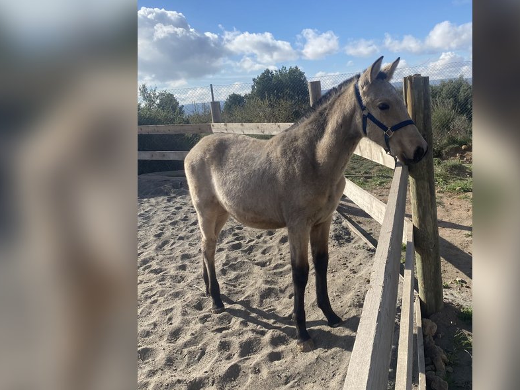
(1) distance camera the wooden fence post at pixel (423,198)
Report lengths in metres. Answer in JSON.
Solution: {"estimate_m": 2.505}
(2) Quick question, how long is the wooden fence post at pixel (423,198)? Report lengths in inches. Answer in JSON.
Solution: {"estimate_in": 52.0}
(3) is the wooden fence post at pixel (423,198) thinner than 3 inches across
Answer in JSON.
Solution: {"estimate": false}
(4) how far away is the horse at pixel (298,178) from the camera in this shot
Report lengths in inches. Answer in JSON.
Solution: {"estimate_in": 94.6}
